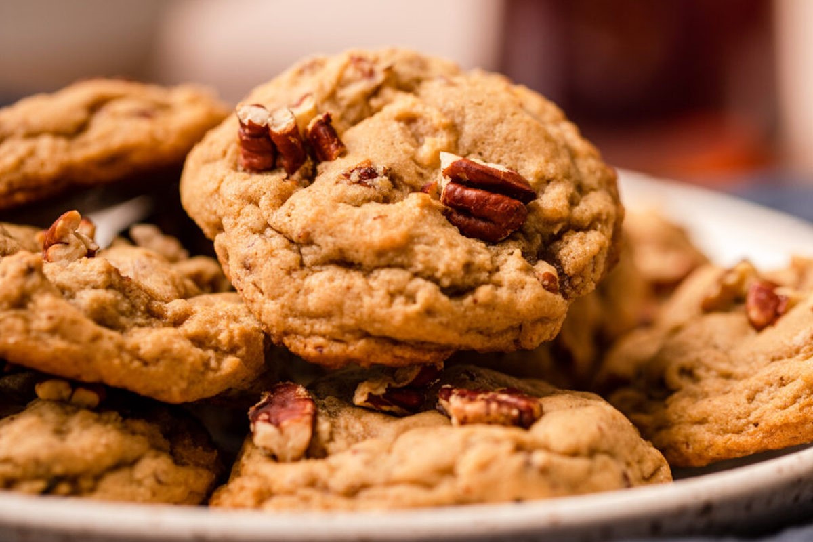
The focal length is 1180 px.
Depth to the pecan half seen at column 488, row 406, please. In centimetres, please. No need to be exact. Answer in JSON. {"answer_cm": 19}
